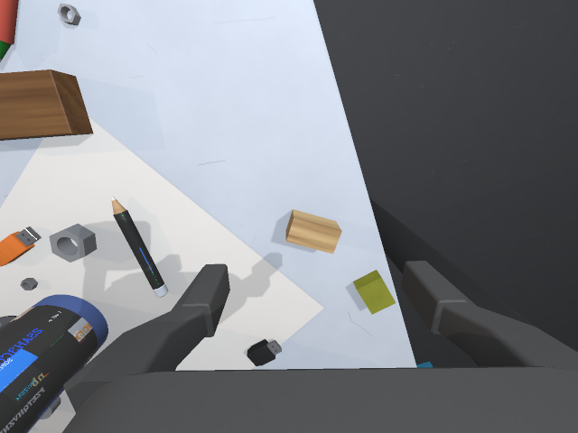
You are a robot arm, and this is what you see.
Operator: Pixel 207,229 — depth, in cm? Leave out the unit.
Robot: 21.2
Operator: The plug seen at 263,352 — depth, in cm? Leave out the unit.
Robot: 24.4
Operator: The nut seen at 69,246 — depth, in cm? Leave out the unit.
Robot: 20.9
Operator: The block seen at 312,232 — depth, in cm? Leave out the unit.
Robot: 19.1
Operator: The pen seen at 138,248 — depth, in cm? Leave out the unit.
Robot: 20.6
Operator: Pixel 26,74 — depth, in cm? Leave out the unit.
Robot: 15.4
